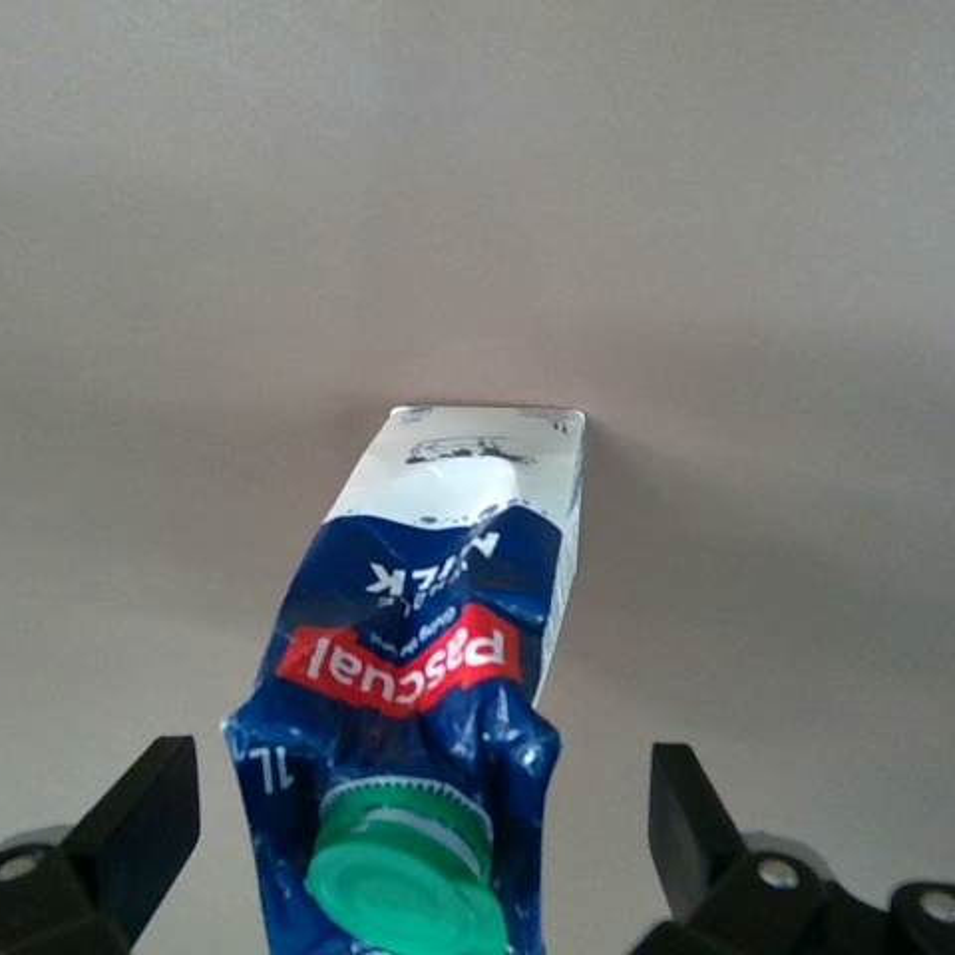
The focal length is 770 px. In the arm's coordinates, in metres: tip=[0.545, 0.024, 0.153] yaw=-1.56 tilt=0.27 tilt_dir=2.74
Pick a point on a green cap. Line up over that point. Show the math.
Green cap: pixel (400, 870)
Where the gripper would land: (431, 760)
Error right in the picture ≈ 0.003 m
Error up in the picture ≈ 0.016 m (measured parallel to the ground, though from here the point appears below the landing spot)
Picture right, in the arm's axes = (cos(yaw), sin(yaw)) = (cos(-1.56), sin(-1.56)) = (0.011, -1.000)
Picture up, in the arm's axes = (-sin(yaw), cos(yaw)) = (1.000, 0.011)
Move = error right × picture right + error up × picture up = 0.003 × (0.011, -1.000) + 0.016 × (1.000, 0.011) = (0.016, -0.003) m
Goal = tip + move = (0.545, 0.024) + (0.016, -0.003) = (0.561, 0.021) m
Distance to move = √(0.016² + (-0.003)²) = 0.016 m
Already lined up (within 0.02 m)? 0.016 < 0.02, so yes
